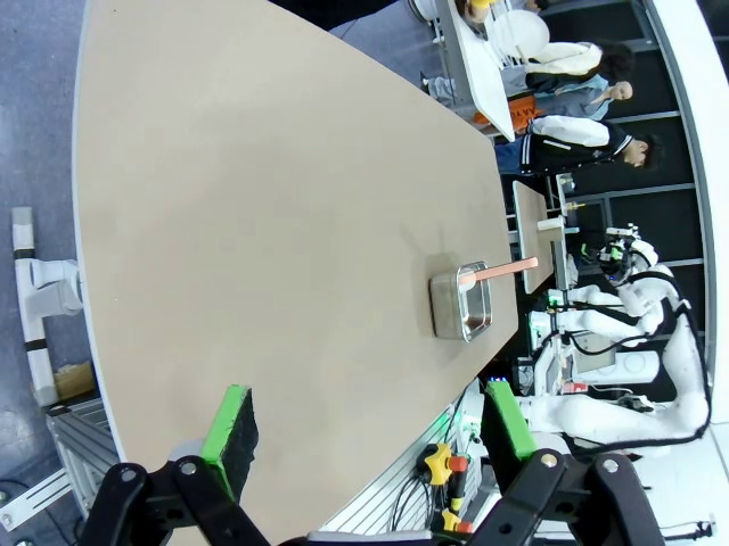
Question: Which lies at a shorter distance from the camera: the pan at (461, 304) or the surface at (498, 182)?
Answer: Of the pan at (461, 304) and the surface at (498, 182), the lower depth value goes to the pan at (461, 304).

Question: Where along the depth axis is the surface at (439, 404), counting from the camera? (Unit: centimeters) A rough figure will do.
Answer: The camera is separated from the surface at (439, 404) by 67 cm.

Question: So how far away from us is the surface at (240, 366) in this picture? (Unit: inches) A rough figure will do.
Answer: From where the picture was taken, the surface at (240, 366) is about 13 in away.

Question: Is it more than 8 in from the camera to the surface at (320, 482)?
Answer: yes

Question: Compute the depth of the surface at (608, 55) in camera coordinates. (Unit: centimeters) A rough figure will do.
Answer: The distance from the camera to the surface at (608, 55) is 236 cm.

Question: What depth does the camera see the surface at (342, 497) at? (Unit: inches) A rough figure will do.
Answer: In camera coordinates, the surface at (342, 497) has a depth of 17 in.

